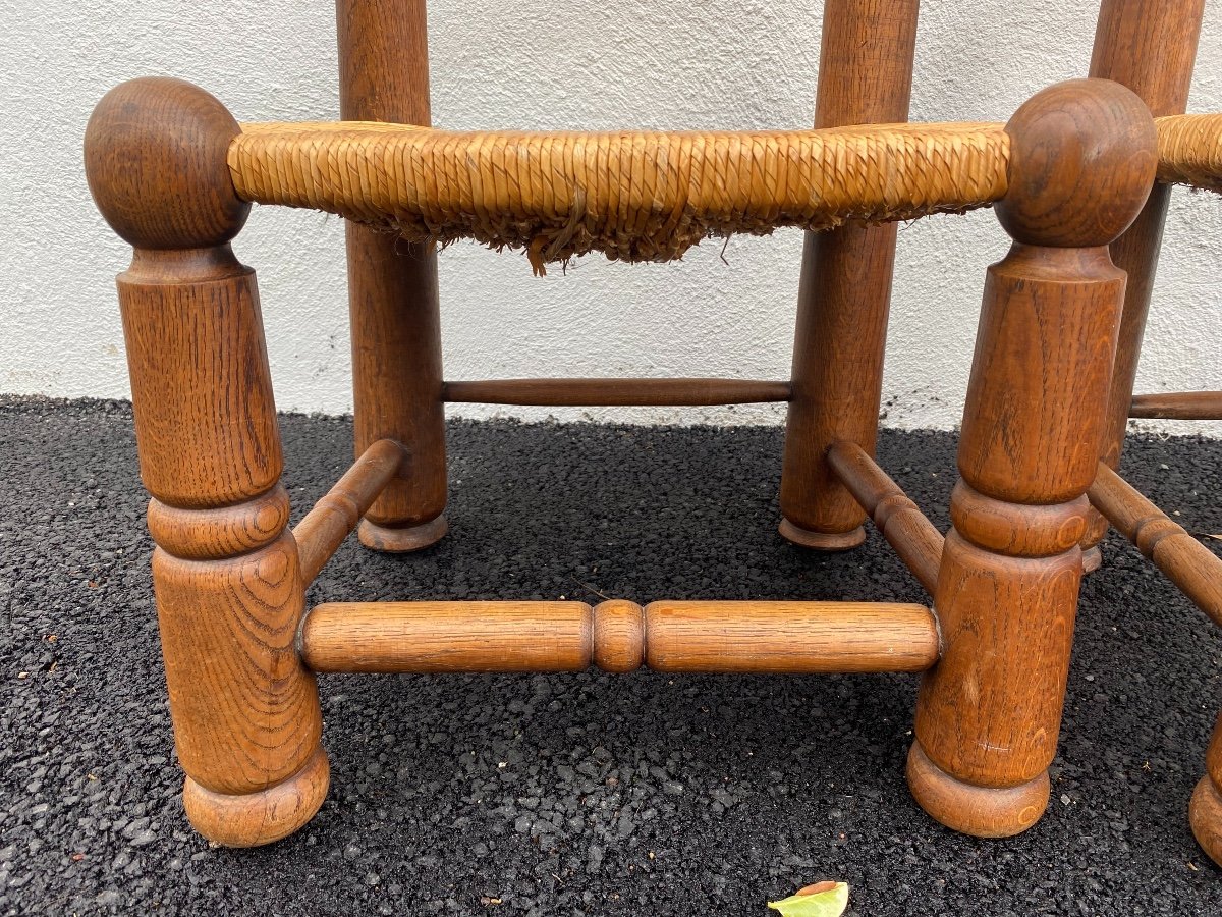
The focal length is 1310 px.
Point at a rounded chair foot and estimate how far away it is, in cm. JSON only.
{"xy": [259, 807], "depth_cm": 75.2}
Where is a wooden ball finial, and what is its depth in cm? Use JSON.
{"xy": [164, 165], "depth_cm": 65.6}
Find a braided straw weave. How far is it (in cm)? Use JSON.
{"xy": [613, 183], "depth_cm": 64.6}
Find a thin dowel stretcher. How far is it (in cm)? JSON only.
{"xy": [617, 391], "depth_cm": 112.0}
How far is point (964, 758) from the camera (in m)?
0.76
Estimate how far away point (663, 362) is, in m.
1.52
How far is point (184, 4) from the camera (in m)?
1.42
